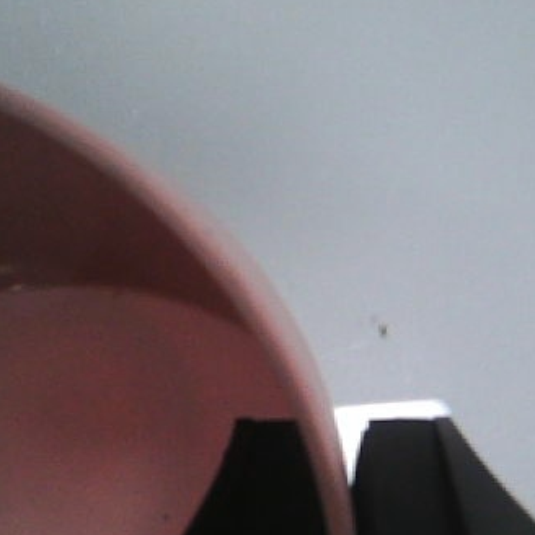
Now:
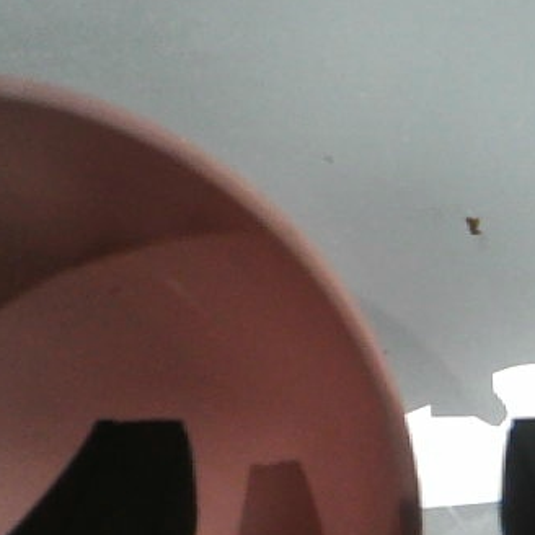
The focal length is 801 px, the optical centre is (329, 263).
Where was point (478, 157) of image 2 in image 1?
[390, 302]
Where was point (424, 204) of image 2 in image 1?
[355, 330]
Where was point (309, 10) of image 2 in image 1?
[289, 205]
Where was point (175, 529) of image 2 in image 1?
on the gripper
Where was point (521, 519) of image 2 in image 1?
on the gripper
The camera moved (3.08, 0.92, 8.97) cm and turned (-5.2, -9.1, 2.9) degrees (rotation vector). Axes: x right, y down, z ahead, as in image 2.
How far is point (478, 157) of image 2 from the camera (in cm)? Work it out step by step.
Match in image 1: (390, 302)
Lens distortion: small
Corrected for the turn = (390, 302) rotated by (5.2, 9.1, -2.9) degrees = (521, 223)
Shift in y = 223 - 157 = 66 px
Pixels from centre = 223 - 263 = -40 px
Depth = (focal length * move down - pixels from centre * move ahead) / shift = (801 * 0.92 - (-40) * 8.97) / 66 = (736.92 - (-358.8)) / 66 = 1095.72 / 66 = 16.6 cm
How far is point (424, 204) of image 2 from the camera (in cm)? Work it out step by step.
Match in image 1: (355, 330)
Lens distortion: small
Corrected for the turn = (355, 330) rotated by (5.2, 9.1, -2.9) degrees = (485, 253)
Shift in x = 485 - 424 = 61 px
Pixels from centre = 485 - 329 = 156 px
Depth = (focal length * move right - pixels from centre * move ahead) / shift = (801 * 3.08 - 156 * 8.97) / 61 = (2467.08 - 1399.32) / 61 = 1067.76 / 61 = 17.5 cm
